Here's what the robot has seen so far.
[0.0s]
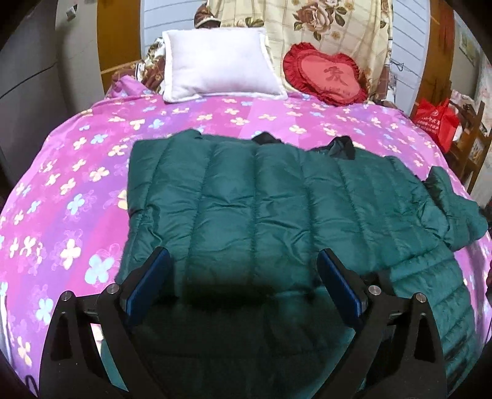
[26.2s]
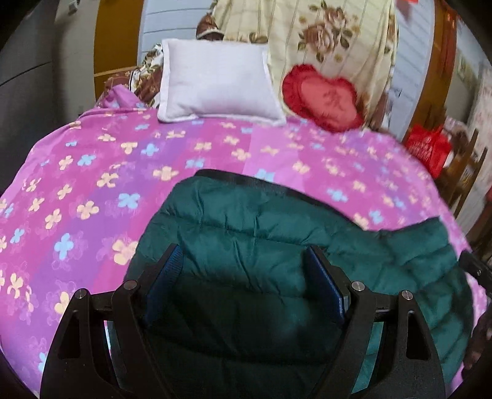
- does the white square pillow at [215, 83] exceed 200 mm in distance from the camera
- Yes
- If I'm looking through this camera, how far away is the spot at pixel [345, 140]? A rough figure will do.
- ~645 mm
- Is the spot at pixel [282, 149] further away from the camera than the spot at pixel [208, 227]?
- Yes
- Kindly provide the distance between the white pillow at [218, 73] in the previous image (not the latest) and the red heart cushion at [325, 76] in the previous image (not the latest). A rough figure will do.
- ~506 mm
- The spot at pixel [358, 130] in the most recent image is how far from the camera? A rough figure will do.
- ~755 mm
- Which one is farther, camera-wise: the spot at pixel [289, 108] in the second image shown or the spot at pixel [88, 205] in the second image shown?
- The spot at pixel [289, 108] in the second image shown
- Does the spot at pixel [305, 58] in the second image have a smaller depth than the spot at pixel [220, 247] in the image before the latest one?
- No
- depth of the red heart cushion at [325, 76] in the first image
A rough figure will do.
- ~663 mm
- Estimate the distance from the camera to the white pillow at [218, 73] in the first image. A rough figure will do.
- ~501 mm
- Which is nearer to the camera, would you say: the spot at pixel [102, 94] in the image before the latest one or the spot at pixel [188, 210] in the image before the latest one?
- The spot at pixel [188, 210] in the image before the latest one
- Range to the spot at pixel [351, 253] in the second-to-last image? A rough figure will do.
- ~130 mm
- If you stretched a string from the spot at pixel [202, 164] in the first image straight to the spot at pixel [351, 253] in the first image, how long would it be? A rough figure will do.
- ~155 mm
